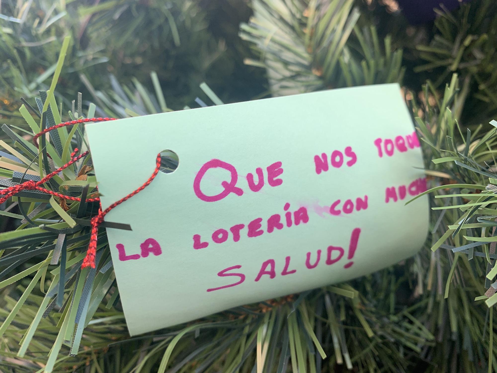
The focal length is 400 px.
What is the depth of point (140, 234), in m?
0.11
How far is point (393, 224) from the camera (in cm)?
12.6
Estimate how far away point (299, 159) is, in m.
0.12
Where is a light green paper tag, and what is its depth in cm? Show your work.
Pixel: (257, 198)
Endpoints: (108, 233), (421, 161)
Apparent span = √((421 - 108)² + (233 - 161)²) = 321 px
Actual span ≈ 9.2 cm
Depth = focal length × actual span / apparent span = 400 × 9.2 / 321 = 11.5 cm
